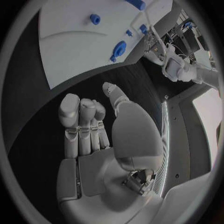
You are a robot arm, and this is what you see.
**If I'm looking through this camera, how far away is the point at x=123, y=49?
a. 190 mm b. 100 mm**
a

**Range to the point at x=130, y=43?
a. 381 mm b. 207 mm**
b

**How much is the distance from the point at x=69, y=73 to the board @ x=70, y=51?
a. 119 mm b. 55 mm**
b

**Is it the case that the board @ x=70, y=51 lies farther from the camera than the point at x=123, y=44?
a. No b. Yes**
a

**Between the point at x=55, y=90 and the point at x=130, y=43, how far is it?
a. 325 mm b. 1007 mm c. 572 mm d. 185 mm**
a

